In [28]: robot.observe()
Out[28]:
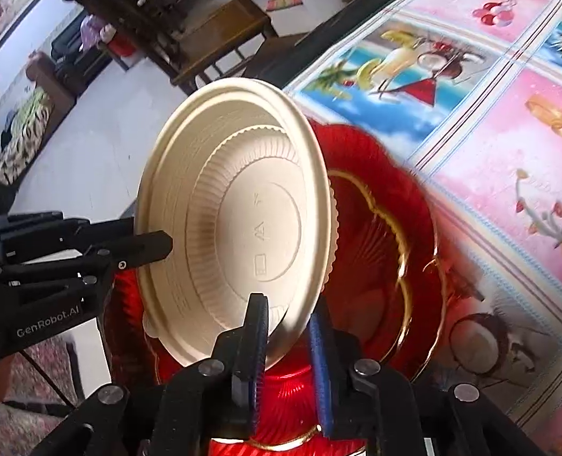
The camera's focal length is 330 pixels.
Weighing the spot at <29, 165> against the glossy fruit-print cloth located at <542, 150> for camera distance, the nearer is the glossy fruit-print cloth located at <542, 150>.
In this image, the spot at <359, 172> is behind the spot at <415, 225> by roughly 3.0 centimetres.
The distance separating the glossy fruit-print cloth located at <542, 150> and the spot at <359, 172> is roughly 12.4 centimetres.
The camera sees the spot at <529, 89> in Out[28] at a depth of 17.0 centimetres.
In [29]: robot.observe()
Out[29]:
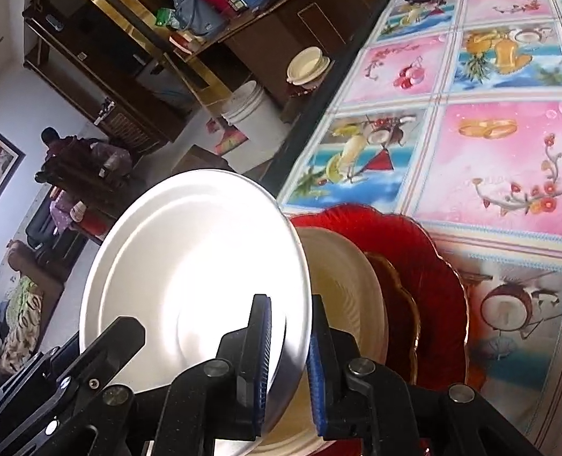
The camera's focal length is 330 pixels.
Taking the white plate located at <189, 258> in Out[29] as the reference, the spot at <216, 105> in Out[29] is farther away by 198.5 centimetres.
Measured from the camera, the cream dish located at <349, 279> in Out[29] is 15.6 centimetres away.
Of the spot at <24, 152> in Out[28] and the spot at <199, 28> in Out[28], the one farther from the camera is the spot at <24, 152> in Out[28].
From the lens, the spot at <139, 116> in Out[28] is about 219.3 centimetres away.
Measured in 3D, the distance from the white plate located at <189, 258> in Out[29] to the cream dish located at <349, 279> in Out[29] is 8.2 centimetres.
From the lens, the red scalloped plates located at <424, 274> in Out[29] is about 16.5 centimetres away.
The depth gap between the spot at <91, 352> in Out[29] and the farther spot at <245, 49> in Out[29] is 137.5 centimetres.
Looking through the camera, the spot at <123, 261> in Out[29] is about 16.2 centimetres away.
